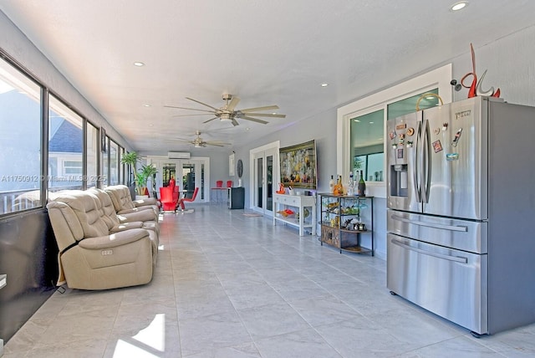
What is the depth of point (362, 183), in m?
4.58
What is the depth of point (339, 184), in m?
4.98
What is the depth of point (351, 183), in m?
4.79
